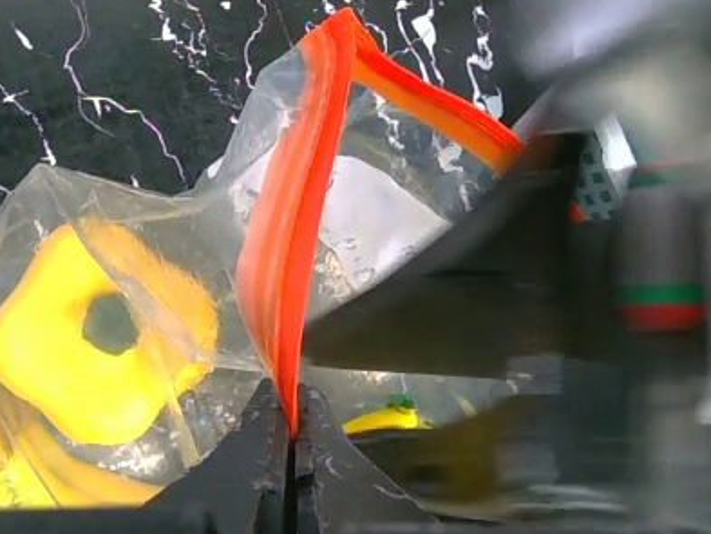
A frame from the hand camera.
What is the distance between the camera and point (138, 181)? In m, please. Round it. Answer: 0.33 m.
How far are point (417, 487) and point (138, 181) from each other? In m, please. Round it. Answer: 0.23 m.
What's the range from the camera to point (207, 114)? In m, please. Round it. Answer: 0.35 m.
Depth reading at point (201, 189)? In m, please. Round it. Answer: 0.34 m.
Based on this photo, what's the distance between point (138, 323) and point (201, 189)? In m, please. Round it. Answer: 0.12 m.
